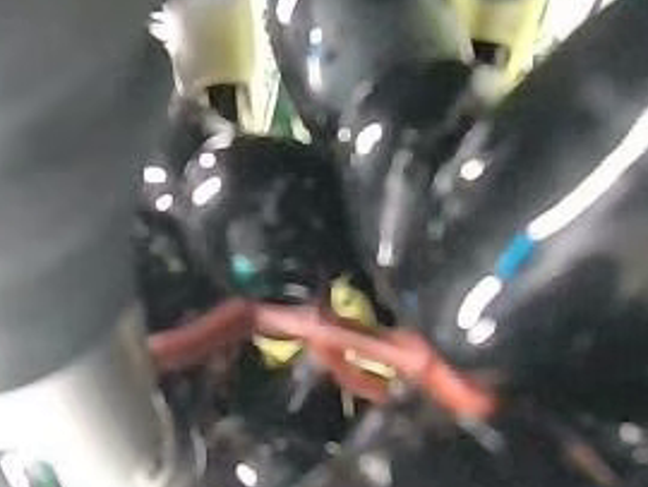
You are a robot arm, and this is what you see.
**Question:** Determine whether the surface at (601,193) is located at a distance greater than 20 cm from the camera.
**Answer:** no

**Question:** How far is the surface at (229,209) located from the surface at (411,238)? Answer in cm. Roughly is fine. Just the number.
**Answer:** 2

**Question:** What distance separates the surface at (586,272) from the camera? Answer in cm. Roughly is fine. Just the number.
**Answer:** 7

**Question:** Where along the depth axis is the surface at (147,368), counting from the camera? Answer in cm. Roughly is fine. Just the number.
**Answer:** 6

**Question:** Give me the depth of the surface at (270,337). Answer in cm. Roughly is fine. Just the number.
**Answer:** 9

